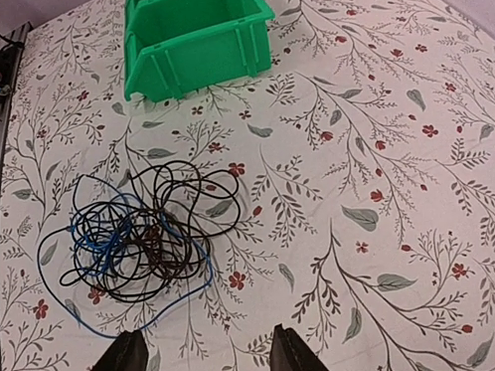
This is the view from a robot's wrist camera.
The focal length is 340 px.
> What vertical offset, in the gripper frame, lies between the green three-compartment bin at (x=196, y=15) and the gripper's approach axis? Reply in plain English.
Should be 3.8 inches up.
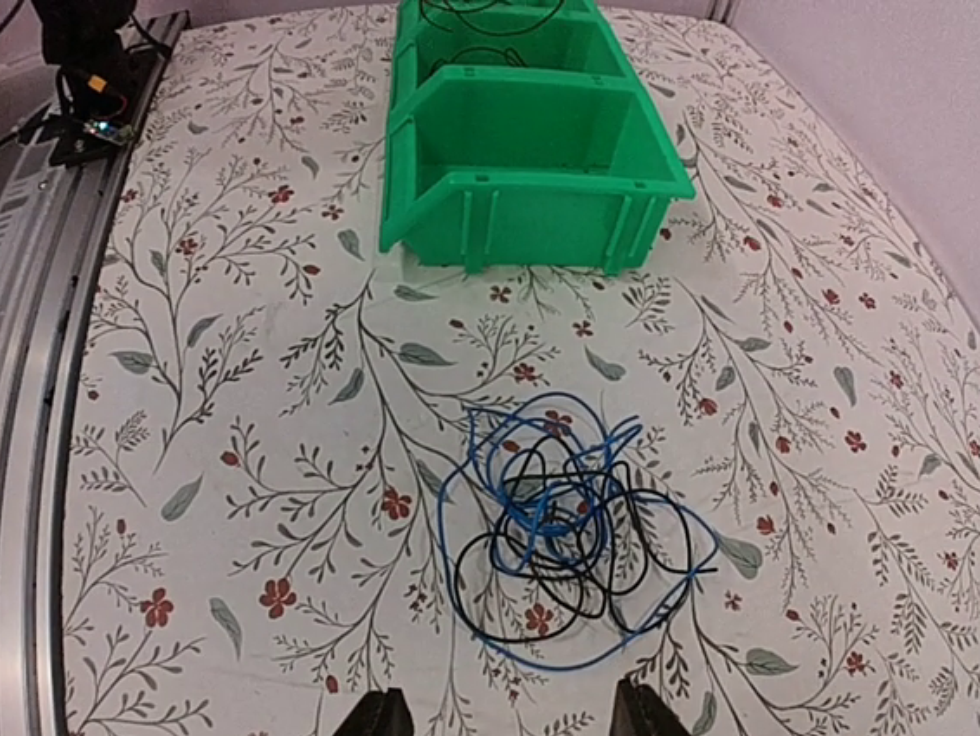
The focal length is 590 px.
> What vertical offset, in the gripper frame, lies between the green three-compartment bin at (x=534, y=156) and the gripper's approach axis? Reply in plain English.
Should be 3.3 inches up.
